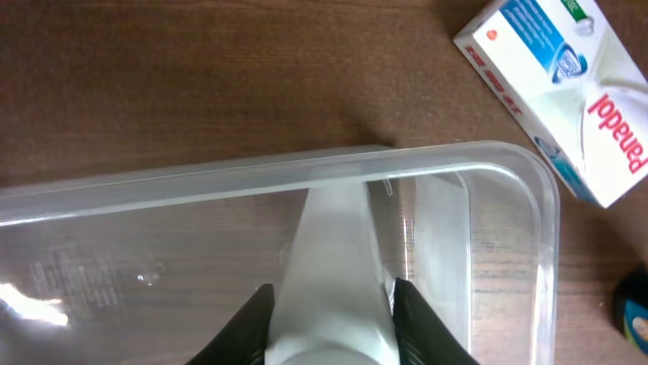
How far off is the spot at x=232, y=104 from the spot at x=108, y=173 in centimetres?
approx. 7.5 centimeters
Could you estimate how far the spot at x=232, y=104 is from the camera in centimetres?
approx. 17.1 centimeters
What's the distance from my viewpoint to the spot at x=246, y=216 in centimetres?
approx. 18.4 centimeters
i need the depth for the spot at x=590, y=19
[centimetres]
approx. 14.9 centimeters
How far does the camera sit from the spot at x=108, y=173 in centimetres?
approx. 17.3 centimeters
How much distance separates the camera from the spot at x=502, y=53 in centimetres?
approx. 15.1 centimeters
Kindly provide the distance between the spot at x=502, y=53 and the spot at x=309, y=151. [centimetres]
approx. 10.4 centimeters
How long would a straight line from the spot at x=590, y=19 to the spot at x=515, y=59 be in centimetres?
approx. 3.7 centimeters
